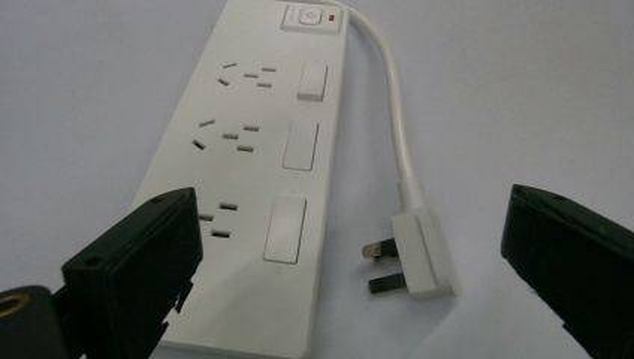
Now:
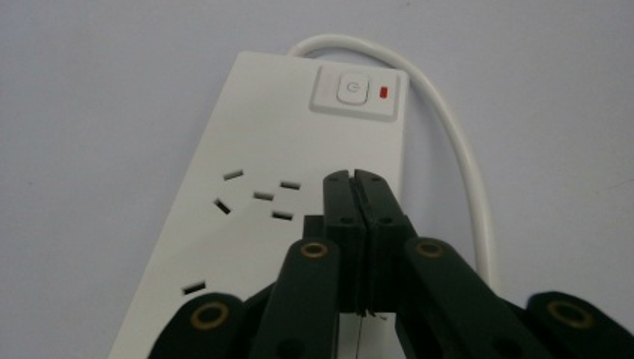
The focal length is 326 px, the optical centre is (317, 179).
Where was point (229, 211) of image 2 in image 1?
[227, 84]
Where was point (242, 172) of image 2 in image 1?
[236, 64]
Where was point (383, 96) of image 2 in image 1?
[331, 20]
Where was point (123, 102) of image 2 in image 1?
[138, 40]
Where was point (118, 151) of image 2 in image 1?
[138, 71]
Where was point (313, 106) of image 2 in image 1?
[283, 27]
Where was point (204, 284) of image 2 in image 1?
[213, 122]
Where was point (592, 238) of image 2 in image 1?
[476, 110]
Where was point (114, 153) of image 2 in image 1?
[135, 72]
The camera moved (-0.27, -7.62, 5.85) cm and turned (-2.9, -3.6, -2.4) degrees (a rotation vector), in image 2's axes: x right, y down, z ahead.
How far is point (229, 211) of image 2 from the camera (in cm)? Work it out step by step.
Match in image 1: (227, 84)
Lens distortion: small
With the camera's turn undone = (227, 84) rotated by (2.9, 3.6, 2.4) degrees = (252, 64)
Parallax in y = 64 - 211 = -147 px
Pixels from centre = 64 - 179 = -115 px
Depth = (focal length * move down - pixels from centre * move ahead) / parallax = (326 * (-7.62) - (-115) * 5.85) / (-147) = (-2484.12 - (-672.75)) / (-147) = -1811.37 / (-147) = 12.3 cm
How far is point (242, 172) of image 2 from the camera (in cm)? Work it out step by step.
Match in image 1: (236, 64)
Lens distortion: small
With the camera's turn undone = (236, 64) rotated by (2.9, 3.6, 2.4) degrees = (261, 44)
Parallax in y = 44 - 172 = -128 px
Pixels from centre = 44 - 179 = -135 px
Depth = (focal length * move down - pixels from centre * move ahead) / parallax = (326 * (-7.62) - (-135) * 5.85) / (-128) = (-2484.12 - (-789.75)) / (-128) = -1694.37 / (-128) = 13.2 cm
